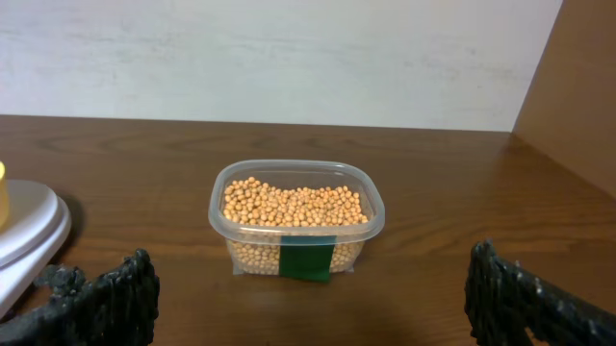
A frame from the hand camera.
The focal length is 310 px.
When adding a border on one side to centre the white kitchen scale seen at (35, 229), which side gets the border, left or right?
Answer: left
Which side of the photo is the white kitchen scale seen at (35, 229) not on, right or left?
Answer: right
